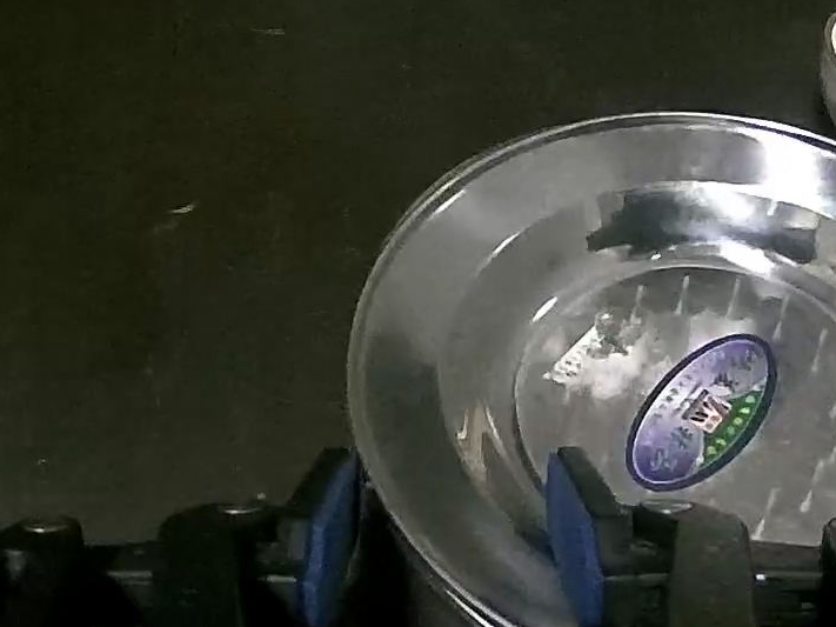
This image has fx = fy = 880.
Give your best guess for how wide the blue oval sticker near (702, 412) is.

2.5 centimeters

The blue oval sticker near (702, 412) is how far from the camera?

19.3 centimeters

